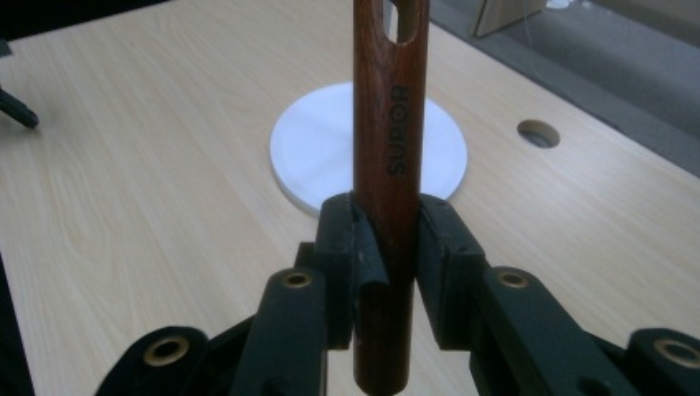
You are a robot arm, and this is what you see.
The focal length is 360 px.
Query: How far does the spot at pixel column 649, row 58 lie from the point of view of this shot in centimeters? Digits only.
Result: 181.5
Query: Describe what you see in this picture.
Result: My black gripper jaws are holding a dark reddish-brown wooden handle marked SUPOR above a light wood-grain table with a round white disc on it.
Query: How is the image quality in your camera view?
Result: The picture is a bit soft and grainy, but the main objects are easy to make out.
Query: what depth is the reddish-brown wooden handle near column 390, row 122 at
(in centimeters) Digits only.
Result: 8.2
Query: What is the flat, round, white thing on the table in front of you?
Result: A white disc
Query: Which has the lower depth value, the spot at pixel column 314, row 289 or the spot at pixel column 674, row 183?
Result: spot at pixel column 314, row 289
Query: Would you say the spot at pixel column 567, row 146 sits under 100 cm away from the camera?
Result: yes
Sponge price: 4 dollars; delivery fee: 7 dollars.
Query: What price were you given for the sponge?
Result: The sponge costs 4 dollars.
